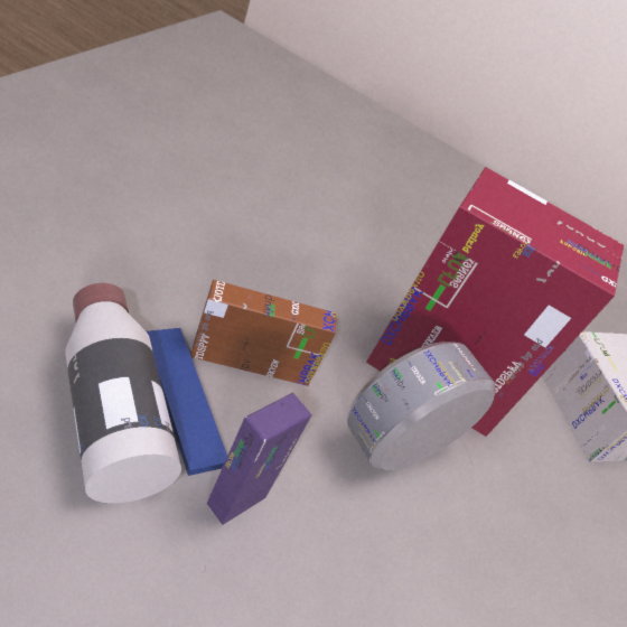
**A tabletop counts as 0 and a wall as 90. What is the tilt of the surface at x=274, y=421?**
0 degrees.

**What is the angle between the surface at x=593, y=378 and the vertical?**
0 degrees.

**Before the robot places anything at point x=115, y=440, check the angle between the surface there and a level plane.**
25 degrees.

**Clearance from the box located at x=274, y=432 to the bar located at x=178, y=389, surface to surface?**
1.2 centimeters.

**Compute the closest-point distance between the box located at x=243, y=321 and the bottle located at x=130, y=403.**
3.1 centimeters.

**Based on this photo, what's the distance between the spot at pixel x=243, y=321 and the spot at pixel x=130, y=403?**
9.0 centimeters.

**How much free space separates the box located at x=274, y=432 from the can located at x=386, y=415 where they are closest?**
5.3 centimeters.

